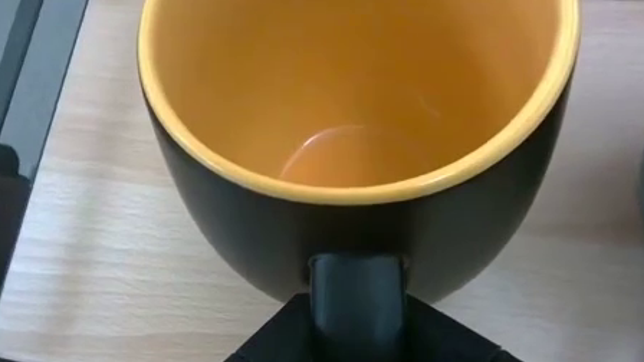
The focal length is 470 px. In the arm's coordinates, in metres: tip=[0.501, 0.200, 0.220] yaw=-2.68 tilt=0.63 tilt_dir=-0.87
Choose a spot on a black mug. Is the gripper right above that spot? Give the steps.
Black mug: pixel (355, 127)
Going straight down, the gripper lands at: (349, 307)
Offset right in the picture ≈ 0.001 m
Offset up in the picture ≈ 0.063 m
Picture right, in the arm's axes = (cos(yaw), sin(yaw)) = (cos(-2.68), sin(-2.68)) = (-0.895, -0.445)
Picture up, in the arm's axes = (-sin(yaw), cos(yaw)) = (0.445, -0.895)
Move = offset right × picture right + offset up × picture up = 0.001 × (-0.895, -0.445) + 0.063 × (0.445, -0.895) = (0.027, -0.057) m
New position = tip + move = (0.501, 0.200) + (0.027, -0.057) = (0.528, 0.143) m
Length of the move = √(0.027² + (-0.057)²) = 0.063 m
Lined up (within 0.02 m)? 0.063 ≥ 0.02, so no
